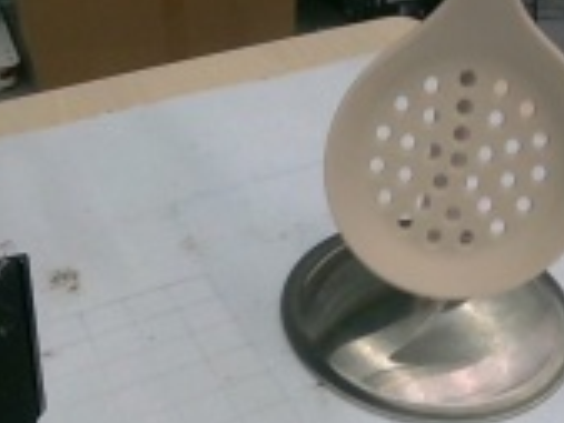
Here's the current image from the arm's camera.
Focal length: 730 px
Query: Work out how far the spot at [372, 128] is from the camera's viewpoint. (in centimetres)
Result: 29.1 cm.
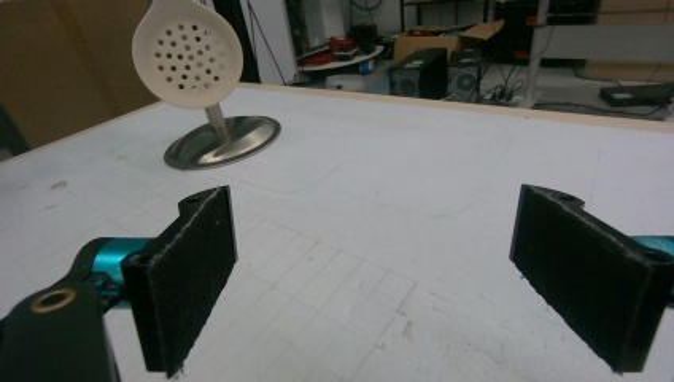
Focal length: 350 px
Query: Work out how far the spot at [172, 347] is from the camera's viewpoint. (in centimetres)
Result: 6.8 cm.
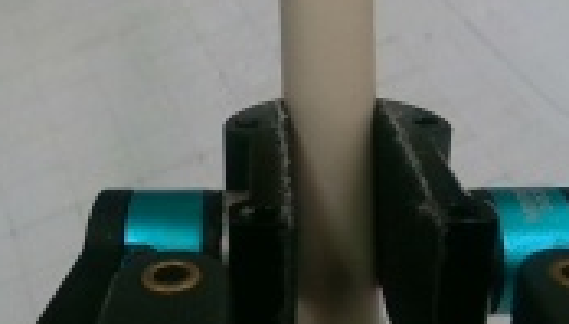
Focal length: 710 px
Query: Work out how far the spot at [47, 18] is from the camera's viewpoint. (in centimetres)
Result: 31.6 cm.
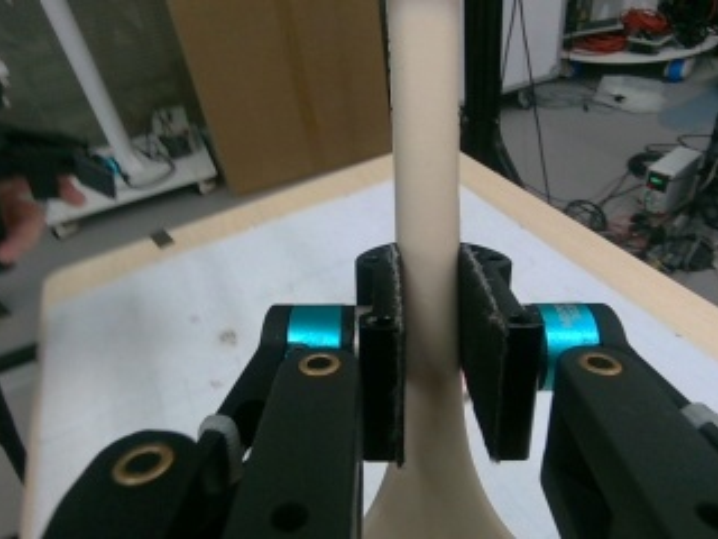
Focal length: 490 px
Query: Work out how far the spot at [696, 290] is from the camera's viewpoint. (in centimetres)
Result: 130.4 cm.
